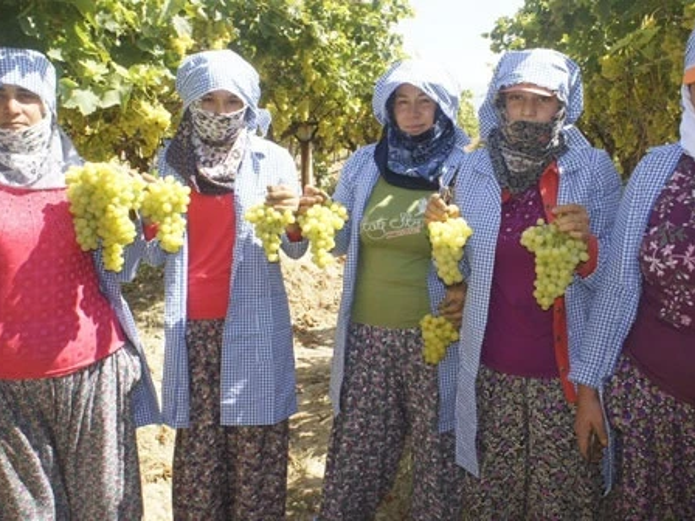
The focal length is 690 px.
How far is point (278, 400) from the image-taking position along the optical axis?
9.36ft

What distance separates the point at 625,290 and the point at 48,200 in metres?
1.93

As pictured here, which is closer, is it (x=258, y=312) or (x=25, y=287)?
(x=25, y=287)

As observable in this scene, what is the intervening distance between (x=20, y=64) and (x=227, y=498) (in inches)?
72.9

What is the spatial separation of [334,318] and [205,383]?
5.46 meters

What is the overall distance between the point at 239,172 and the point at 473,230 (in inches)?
38.7

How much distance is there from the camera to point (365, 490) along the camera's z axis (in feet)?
9.48

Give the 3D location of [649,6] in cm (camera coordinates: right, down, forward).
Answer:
(147, -124, 326)

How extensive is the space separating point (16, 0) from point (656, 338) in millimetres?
2597

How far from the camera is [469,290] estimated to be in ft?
8.19

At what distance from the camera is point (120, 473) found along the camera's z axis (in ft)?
8.32

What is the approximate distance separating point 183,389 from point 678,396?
1827 mm

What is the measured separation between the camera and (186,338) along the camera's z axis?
2809 millimetres

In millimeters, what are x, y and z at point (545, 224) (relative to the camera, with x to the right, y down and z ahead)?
(669, -123, 2289)

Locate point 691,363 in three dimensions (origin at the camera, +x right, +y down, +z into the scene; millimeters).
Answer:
(991, 298, 1927)

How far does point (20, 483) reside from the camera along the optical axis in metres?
2.37

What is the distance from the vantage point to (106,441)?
96.8 inches

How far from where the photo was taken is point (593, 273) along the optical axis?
7.57ft

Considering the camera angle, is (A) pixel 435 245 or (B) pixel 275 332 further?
(B) pixel 275 332

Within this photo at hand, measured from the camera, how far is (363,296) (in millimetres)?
2835

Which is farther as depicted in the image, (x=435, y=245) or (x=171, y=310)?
(x=171, y=310)
